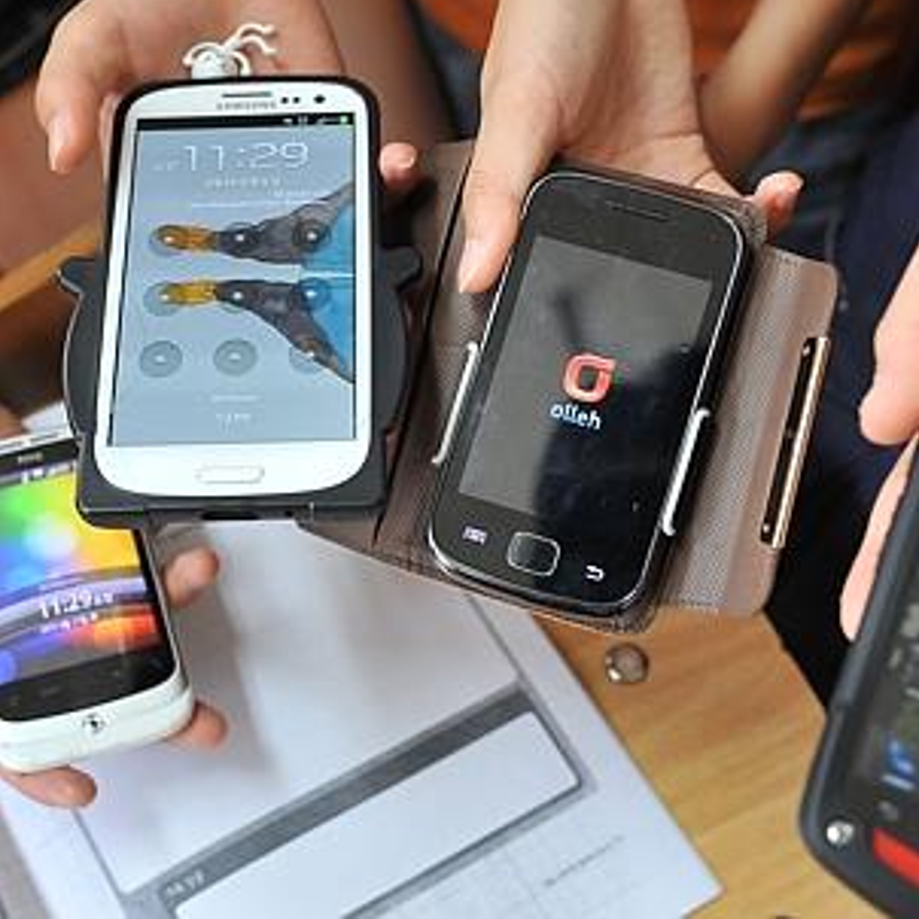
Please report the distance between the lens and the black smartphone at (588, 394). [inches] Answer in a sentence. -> Its depth is about 27.0 inches.
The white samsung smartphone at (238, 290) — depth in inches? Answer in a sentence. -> I'd estimate 28.1 inches.
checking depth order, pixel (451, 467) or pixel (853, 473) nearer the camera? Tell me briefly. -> Pixel (451, 467), it seems.
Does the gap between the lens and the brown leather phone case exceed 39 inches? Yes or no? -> no
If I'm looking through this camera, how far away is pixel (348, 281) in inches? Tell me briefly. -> Somewhere near 28.0 inches.
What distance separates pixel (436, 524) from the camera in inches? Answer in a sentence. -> Pixel (436, 524) sits about 26.9 inches away.
